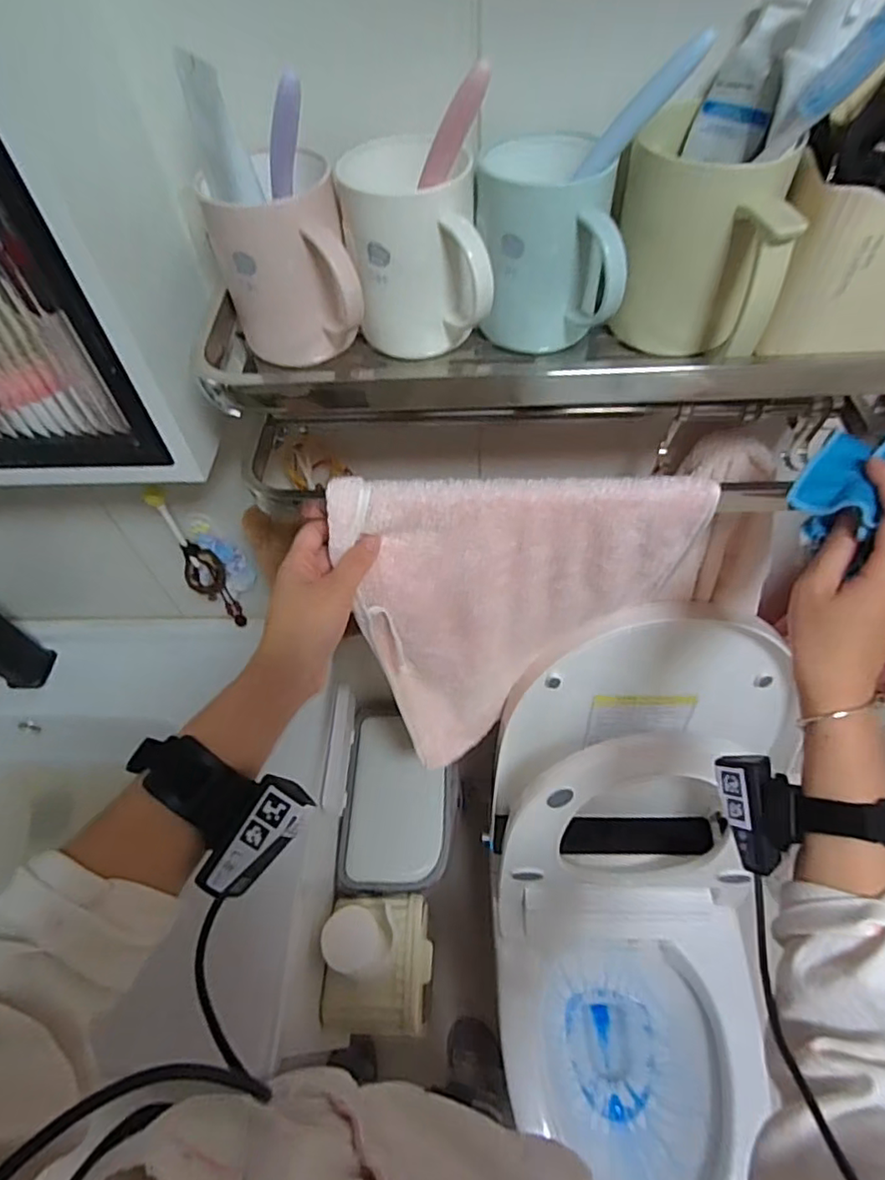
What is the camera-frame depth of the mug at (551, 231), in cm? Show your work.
Edges: (551, 134), (551, 353)
Physical size across the line of sight ≈ 13.3 cm
Apparent size = 353 - 134 = 219 px
Focal length ≈ 590 px
Depth = focal length · physical size / apparent size = 590 · 13.3 / 219 = 35.8 cm
